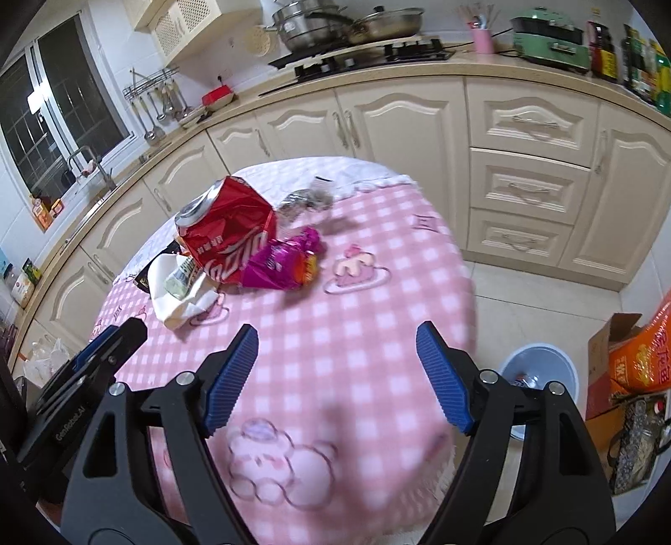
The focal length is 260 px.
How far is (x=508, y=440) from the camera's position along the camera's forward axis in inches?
1.73

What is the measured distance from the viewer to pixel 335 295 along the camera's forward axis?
0.21m

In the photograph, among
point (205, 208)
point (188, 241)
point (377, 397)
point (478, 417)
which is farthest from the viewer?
point (188, 241)

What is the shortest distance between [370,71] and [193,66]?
5.449ft

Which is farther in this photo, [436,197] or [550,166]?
[436,197]

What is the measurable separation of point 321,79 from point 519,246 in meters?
0.92

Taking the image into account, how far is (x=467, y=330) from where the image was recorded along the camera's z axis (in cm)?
15.8

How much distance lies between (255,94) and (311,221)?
136.4 cm

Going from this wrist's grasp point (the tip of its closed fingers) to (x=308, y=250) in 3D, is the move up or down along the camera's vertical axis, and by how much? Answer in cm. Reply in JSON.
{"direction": "up", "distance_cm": 4.3}

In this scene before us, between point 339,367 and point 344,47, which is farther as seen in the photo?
point 344,47

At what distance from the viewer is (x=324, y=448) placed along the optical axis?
5.00 inches

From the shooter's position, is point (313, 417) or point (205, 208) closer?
point (313, 417)

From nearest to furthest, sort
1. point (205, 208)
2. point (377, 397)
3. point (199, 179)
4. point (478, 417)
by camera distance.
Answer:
point (478, 417), point (377, 397), point (205, 208), point (199, 179)

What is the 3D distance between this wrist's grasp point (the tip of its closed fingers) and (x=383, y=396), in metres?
0.06

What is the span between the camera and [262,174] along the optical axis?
438 millimetres

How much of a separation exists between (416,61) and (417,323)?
762mm

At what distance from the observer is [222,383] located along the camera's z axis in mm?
74

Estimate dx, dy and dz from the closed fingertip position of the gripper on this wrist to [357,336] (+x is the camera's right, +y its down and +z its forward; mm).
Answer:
(13, 19, 49)

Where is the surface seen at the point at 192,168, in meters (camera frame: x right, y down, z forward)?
(-0.742, -0.457, 1.122)

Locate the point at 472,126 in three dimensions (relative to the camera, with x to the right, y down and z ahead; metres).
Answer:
(0.383, -0.374, 0.597)

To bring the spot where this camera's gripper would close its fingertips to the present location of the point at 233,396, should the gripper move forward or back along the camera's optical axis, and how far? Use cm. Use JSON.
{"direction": "back", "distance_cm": 4.8}

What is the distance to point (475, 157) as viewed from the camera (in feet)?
2.17

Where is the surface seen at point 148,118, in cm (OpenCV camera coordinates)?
(-128.4, -94.9, 120.9)

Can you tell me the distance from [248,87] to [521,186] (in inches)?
68.06

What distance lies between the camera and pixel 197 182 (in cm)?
116.5

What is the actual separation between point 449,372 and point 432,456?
0.09 meters

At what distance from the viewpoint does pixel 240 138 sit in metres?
1.07
